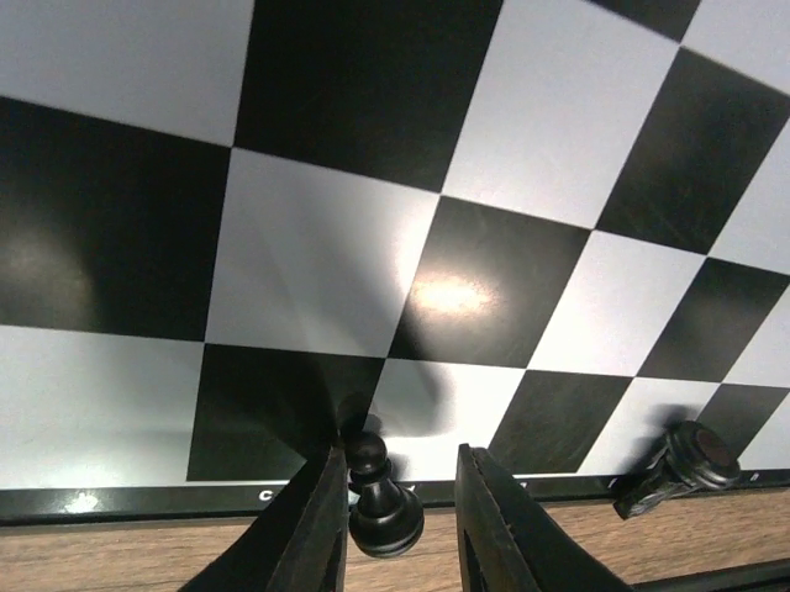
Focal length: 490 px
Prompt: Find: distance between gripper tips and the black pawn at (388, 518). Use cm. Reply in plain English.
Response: Distance from the fingertips to the black pawn at (388, 518): 0.8 centimetres.

